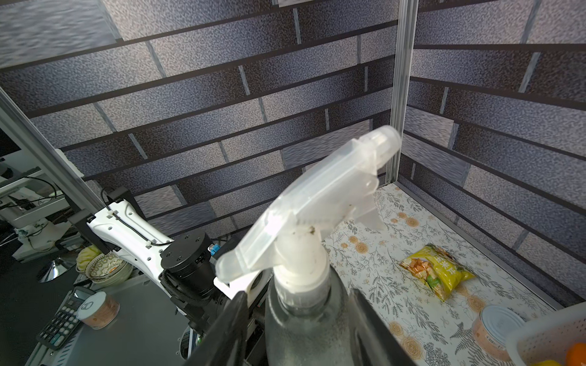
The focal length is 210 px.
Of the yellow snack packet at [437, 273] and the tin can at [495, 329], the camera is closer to the tin can.
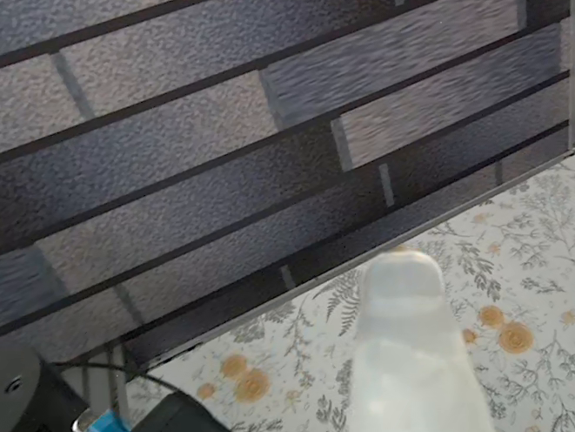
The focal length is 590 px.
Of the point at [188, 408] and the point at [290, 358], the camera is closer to the point at [188, 408].
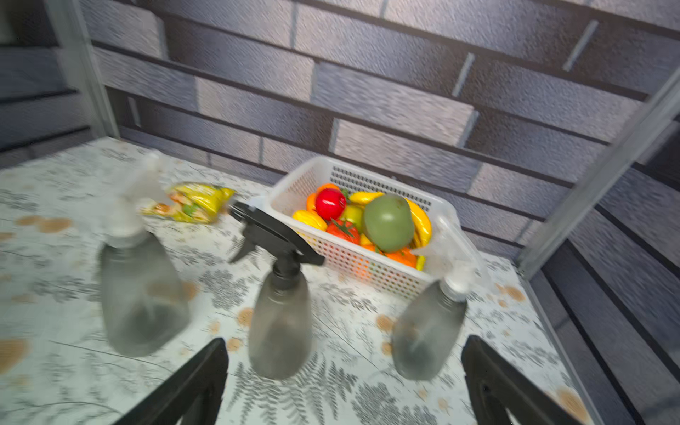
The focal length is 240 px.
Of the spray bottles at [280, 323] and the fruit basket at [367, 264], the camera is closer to the spray bottles.
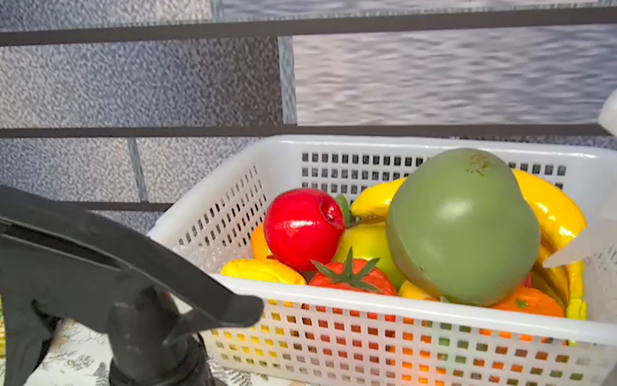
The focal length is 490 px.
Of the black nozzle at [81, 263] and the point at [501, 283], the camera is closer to the black nozzle at [81, 263].
